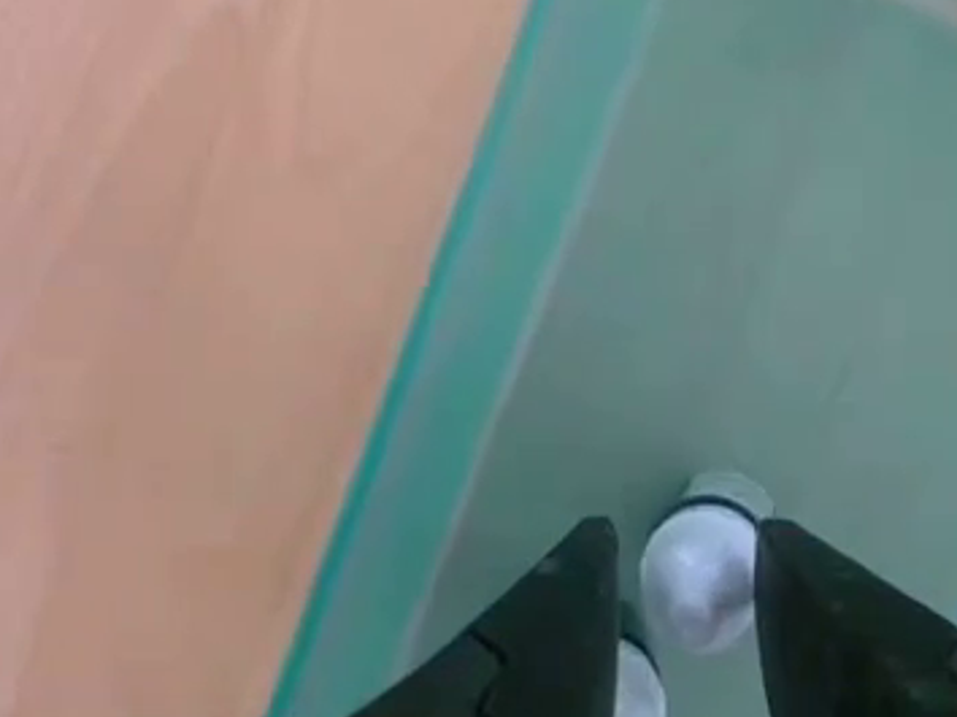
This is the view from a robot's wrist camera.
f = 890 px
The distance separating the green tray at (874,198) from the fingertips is 82 mm.
